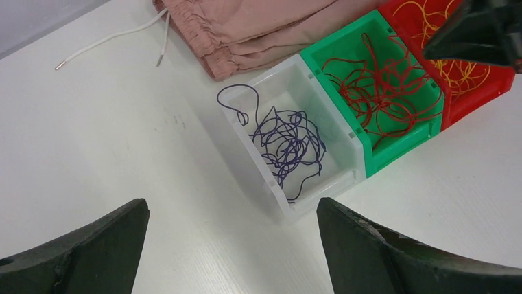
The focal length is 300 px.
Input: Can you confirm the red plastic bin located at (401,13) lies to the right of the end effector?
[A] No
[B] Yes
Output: [B] Yes
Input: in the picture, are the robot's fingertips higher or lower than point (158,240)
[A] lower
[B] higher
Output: [B] higher
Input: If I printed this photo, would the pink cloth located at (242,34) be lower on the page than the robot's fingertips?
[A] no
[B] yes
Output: [A] no
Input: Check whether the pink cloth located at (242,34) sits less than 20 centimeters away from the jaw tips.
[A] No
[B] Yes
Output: [A] No
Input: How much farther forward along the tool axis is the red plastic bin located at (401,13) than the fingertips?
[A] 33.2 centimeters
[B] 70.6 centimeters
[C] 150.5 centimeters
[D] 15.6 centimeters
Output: [A] 33.2 centimeters
